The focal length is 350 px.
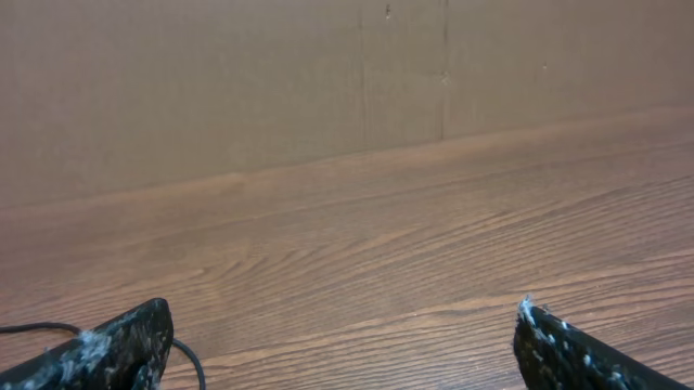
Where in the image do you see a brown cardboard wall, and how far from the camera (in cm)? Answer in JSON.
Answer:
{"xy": [325, 76], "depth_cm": 57.7}

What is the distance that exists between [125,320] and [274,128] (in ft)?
1.787

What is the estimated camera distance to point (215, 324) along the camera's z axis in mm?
320

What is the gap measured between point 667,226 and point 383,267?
0.318 m

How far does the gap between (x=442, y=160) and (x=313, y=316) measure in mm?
361

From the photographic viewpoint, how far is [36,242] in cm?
47.0

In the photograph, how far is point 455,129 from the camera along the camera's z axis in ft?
2.178

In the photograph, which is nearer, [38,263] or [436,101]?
[38,263]

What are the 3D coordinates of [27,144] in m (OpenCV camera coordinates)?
(-0.491, -0.079, 0.534)

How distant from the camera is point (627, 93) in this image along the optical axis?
70.3 cm

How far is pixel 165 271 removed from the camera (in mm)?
392

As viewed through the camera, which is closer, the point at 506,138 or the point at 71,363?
the point at 71,363

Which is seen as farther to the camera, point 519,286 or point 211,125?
point 211,125

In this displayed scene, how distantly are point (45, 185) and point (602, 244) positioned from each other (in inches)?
30.95

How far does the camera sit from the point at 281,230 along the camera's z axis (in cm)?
44.4

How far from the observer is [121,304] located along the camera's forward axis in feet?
1.153

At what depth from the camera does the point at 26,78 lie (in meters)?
0.498

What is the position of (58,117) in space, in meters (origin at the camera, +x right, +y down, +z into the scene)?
(-0.438, -0.119, 0.526)
